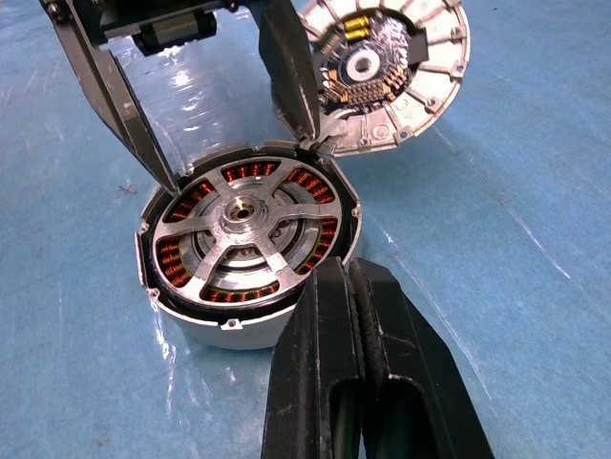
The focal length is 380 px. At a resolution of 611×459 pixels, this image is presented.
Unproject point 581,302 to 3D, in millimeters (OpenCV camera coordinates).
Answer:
(121, 29, 163)

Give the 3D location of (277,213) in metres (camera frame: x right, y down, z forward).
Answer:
(-0.009, -0.008, 0.156)

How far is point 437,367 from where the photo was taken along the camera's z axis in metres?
0.063

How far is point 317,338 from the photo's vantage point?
67 millimetres

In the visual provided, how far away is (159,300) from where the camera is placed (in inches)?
5.69

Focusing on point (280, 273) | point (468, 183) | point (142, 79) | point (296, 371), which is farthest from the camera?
point (142, 79)

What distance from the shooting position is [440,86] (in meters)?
0.157

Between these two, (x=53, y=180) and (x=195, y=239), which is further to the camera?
(x=53, y=180)

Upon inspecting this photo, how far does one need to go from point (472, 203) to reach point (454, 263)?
0.132ft

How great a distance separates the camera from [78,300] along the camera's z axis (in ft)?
0.641

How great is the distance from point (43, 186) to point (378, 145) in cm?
22.5

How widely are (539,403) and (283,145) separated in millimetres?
148

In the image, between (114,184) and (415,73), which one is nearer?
(415,73)

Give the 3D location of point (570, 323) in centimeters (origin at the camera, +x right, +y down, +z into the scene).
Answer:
(11.3, 3.7, 15.8)

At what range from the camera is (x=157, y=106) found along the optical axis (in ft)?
0.959

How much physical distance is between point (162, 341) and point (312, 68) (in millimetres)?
136

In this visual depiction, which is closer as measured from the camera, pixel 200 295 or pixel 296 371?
pixel 296 371

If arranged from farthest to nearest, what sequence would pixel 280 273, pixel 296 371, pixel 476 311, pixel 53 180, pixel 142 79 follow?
pixel 142 79 → pixel 53 180 → pixel 476 311 → pixel 280 273 → pixel 296 371

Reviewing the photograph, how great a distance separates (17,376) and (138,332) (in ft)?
0.187

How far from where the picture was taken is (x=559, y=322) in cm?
15.9

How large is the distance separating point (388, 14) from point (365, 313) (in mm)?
150

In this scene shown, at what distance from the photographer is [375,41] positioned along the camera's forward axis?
17.0 centimetres

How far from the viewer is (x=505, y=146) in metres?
0.223
